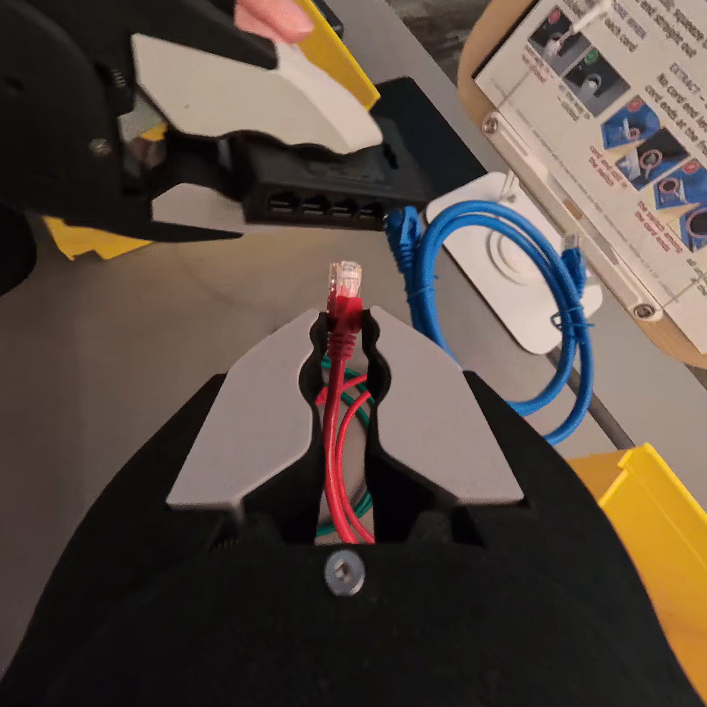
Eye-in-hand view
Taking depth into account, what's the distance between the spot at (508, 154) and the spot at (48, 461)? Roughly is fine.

0.43 m

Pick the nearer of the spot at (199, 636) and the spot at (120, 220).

the spot at (199, 636)

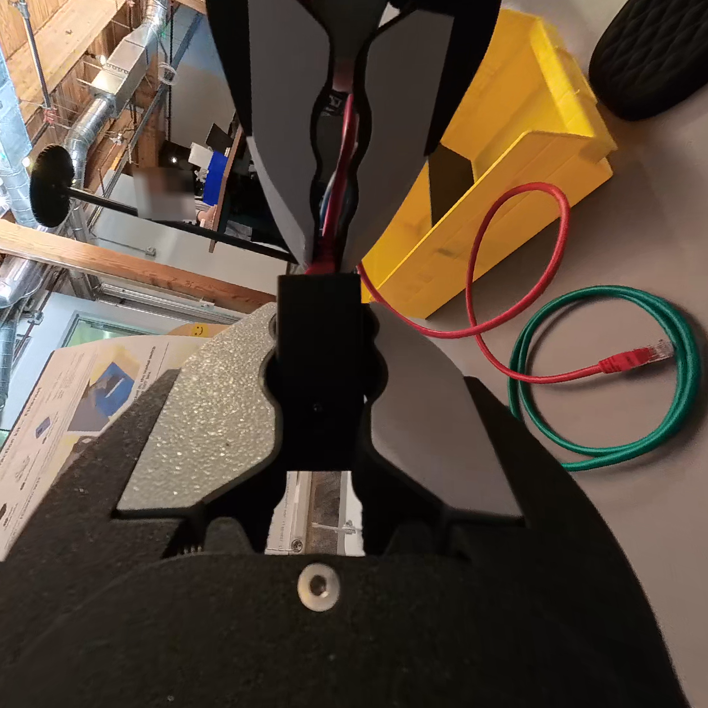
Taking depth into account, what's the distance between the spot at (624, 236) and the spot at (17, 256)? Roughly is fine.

3.64 m

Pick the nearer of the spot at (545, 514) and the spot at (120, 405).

the spot at (545, 514)

